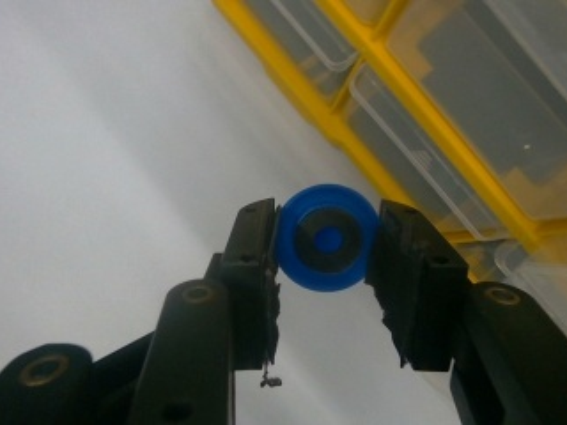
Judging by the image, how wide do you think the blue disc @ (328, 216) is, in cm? 2.2 centimeters
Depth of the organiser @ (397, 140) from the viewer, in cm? 20.7 centimeters
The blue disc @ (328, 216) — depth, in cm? 8.4 centimeters
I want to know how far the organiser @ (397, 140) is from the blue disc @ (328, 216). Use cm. 13.9 centimeters
